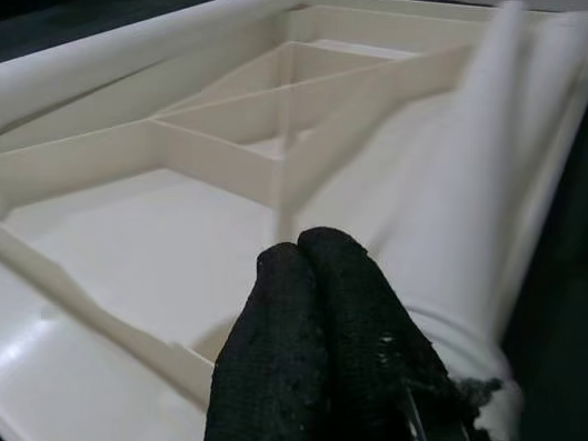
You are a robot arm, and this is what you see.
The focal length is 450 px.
Which is further into the scene, point (66, 336) or point (335, 178)?
Answer: point (335, 178)
Which is further into the scene, point (558, 346) or point (76, 330)?
Answer: point (558, 346)
Which is further into the scene, point (571, 370) or point (218, 381)?
Answer: point (571, 370)
Depth of point (351, 302) from the viewer? Use cm. Leave out the unit.
Answer: 6.7
How far do you reckon point (558, 346) is from point (351, 302)? Use cm. Leave out the unit.
Answer: 16.3
